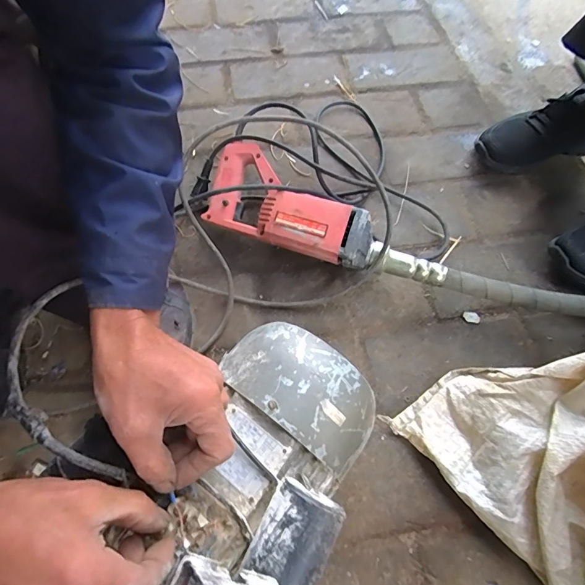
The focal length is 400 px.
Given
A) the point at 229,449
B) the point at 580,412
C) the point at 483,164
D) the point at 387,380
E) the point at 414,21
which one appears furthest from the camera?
the point at 414,21

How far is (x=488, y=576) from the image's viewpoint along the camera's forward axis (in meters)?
0.449

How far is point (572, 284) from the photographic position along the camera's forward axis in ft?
1.967

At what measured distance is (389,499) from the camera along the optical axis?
1.579ft

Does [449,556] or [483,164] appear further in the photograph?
[483,164]

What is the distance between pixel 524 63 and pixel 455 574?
4.645ft

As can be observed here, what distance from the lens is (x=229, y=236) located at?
65.4 cm

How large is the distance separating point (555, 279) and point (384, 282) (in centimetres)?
26.1

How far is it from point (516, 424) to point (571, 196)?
46.4 centimetres

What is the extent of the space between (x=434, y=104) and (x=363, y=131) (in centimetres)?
16.9

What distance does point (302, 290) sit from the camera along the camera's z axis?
0.606 m

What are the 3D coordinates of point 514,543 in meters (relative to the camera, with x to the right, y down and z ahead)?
(0.242, 0.274, 0.438)

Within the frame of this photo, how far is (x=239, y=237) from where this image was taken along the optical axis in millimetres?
652

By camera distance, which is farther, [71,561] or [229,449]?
[229,449]

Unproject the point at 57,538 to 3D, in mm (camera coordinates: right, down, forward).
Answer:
(-131, 137, 224)

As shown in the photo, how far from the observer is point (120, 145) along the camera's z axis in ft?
0.998

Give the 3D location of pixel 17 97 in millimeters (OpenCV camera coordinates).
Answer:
(-182, -130, 267)

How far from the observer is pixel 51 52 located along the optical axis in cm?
28.7

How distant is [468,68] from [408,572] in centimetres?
95.2

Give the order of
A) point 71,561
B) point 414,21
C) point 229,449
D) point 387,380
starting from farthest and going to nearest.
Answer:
point 414,21 → point 387,380 → point 229,449 → point 71,561

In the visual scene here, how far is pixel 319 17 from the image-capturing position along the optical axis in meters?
0.980

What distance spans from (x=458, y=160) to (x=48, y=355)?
0.750 meters
